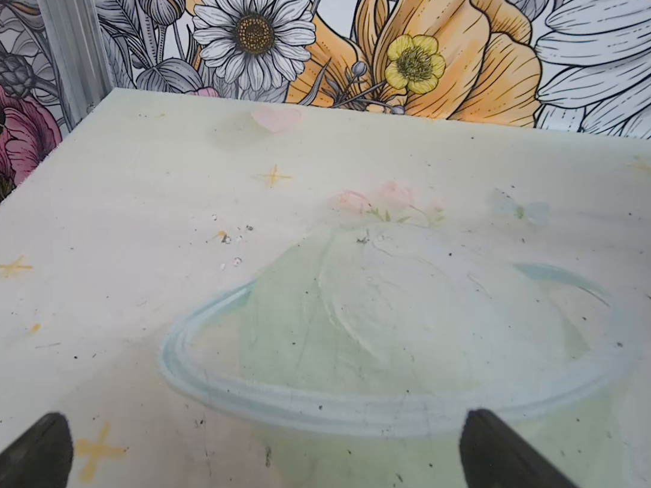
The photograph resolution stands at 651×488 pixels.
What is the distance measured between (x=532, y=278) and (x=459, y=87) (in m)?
0.227

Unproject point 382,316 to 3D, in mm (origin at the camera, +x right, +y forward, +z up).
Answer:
(31, 253, -39)

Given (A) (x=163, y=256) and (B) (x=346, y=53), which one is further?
(B) (x=346, y=53)

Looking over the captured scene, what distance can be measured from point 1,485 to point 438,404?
0.192m

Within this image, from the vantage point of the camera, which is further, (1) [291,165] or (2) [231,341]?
(1) [291,165]

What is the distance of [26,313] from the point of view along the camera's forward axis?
0.721 ft

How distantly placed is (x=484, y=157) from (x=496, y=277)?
5.48 inches

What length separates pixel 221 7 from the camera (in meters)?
0.383

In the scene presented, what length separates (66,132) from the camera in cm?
41.5

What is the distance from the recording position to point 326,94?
0.443 metres

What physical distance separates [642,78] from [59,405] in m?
0.541

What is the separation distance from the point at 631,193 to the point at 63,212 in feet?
1.479

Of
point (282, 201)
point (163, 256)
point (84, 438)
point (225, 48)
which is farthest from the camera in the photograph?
point (225, 48)

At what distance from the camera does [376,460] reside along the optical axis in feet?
0.651

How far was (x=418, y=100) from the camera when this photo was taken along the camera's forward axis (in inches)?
17.50

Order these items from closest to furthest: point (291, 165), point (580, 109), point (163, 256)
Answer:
point (163, 256)
point (291, 165)
point (580, 109)

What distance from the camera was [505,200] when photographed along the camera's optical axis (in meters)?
0.343

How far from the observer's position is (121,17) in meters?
0.391

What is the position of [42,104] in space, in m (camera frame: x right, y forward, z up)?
(-0.293, 0.372, 0.135)

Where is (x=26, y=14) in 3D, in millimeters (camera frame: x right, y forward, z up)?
(-283, 330, 203)

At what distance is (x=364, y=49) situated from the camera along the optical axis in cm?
40.9

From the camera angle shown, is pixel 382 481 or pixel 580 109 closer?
pixel 382 481

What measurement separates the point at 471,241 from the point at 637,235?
12.6 centimetres
